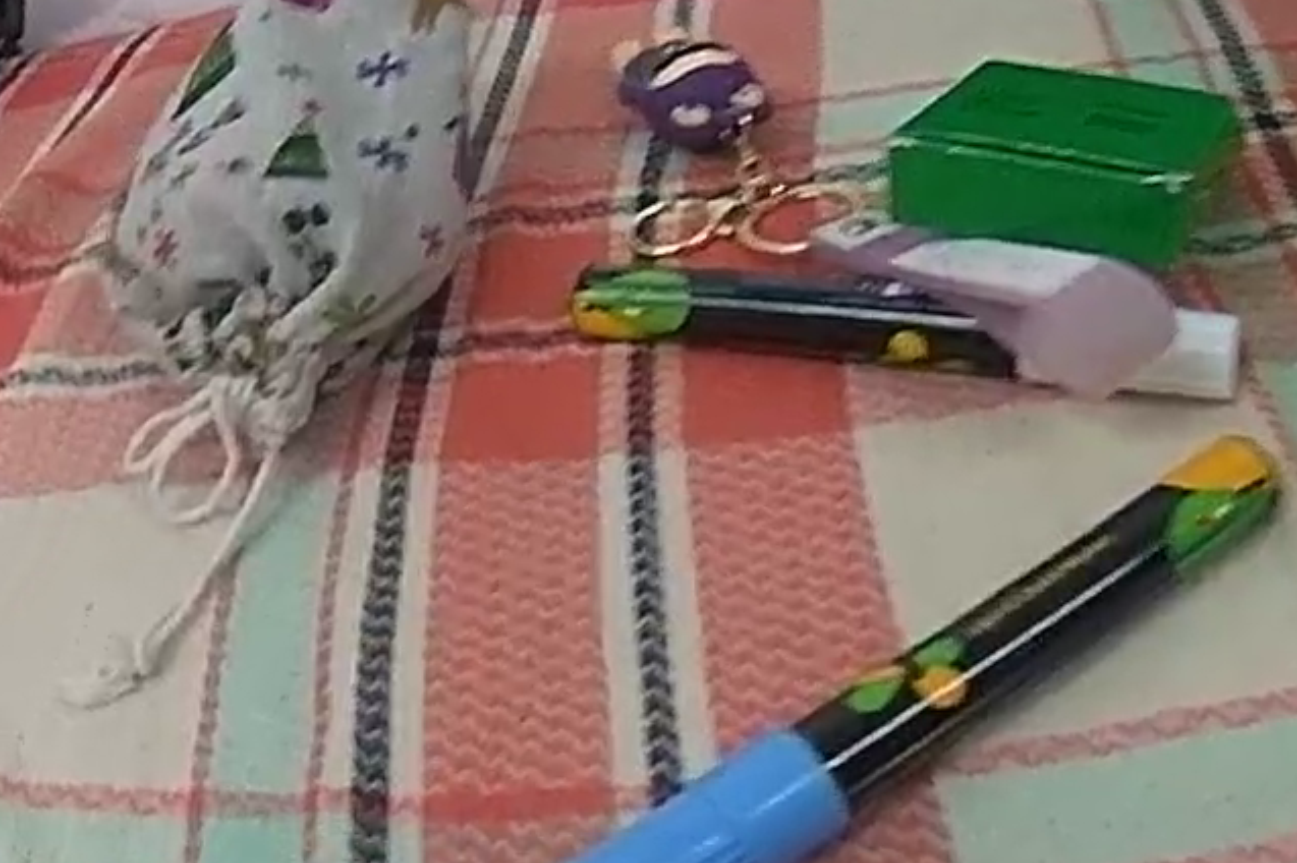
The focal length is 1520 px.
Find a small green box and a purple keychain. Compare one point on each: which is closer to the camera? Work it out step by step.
Small green box: at (1065, 163), depth: about 27.6 cm
Purple keychain: at (713, 123), depth: about 35.3 cm
Depths: 27.6 < 35.3
Answer: small green box
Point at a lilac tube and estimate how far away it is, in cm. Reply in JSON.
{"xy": [1065, 306], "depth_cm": 26.0}
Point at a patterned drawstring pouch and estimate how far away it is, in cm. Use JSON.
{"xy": [312, 163], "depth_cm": 28.5}
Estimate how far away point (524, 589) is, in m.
0.266
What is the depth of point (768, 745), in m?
0.218
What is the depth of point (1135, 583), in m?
0.239
